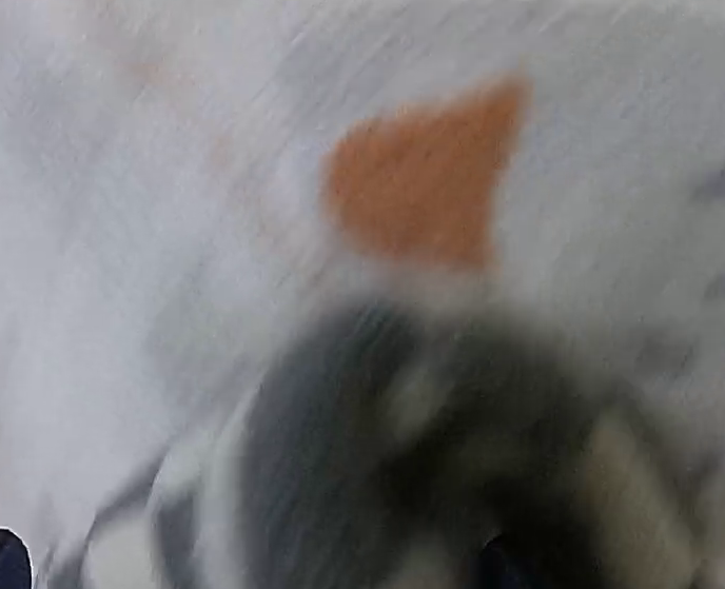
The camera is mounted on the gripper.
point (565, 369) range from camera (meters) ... 0.131
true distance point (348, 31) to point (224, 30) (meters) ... 0.036
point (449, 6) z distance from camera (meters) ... 0.123
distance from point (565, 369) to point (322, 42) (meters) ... 0.088
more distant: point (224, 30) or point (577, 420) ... point (224, 30)
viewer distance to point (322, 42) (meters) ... 0.140
